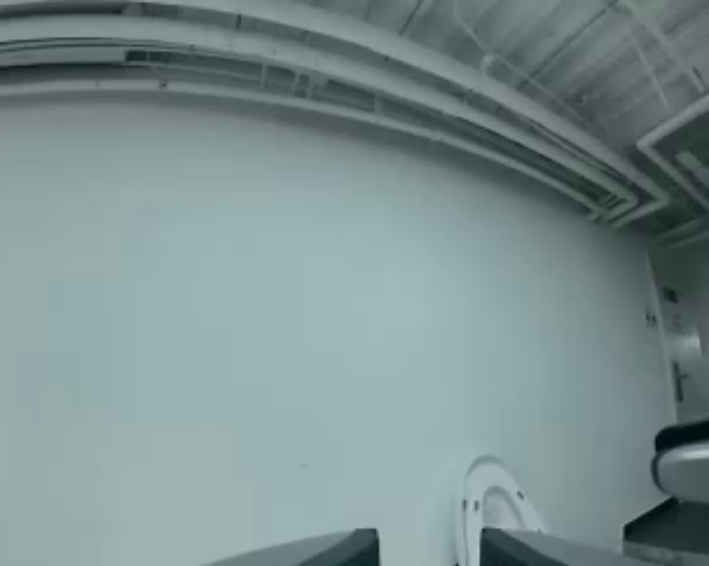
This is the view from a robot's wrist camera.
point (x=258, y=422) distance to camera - 1.12 meters
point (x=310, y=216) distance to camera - 1.49 meters
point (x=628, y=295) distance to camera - 2.12 meters
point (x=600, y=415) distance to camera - 1.60 meters
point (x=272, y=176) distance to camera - 1.51 meters
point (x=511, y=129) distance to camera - 1.63 meters
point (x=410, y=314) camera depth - 1.46 meters
